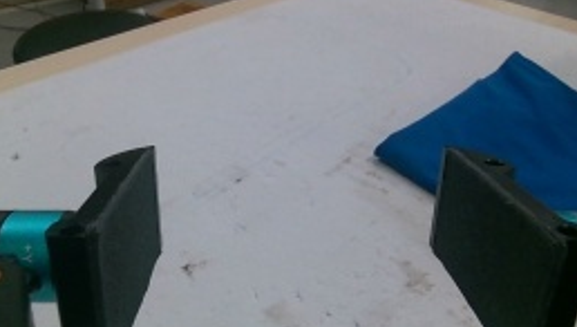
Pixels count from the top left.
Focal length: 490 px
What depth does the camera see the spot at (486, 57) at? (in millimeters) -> 475
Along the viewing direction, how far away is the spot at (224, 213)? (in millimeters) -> 283
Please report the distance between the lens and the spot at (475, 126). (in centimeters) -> 35.9
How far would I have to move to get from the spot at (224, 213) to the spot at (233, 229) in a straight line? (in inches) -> 0.5
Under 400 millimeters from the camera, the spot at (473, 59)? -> No.
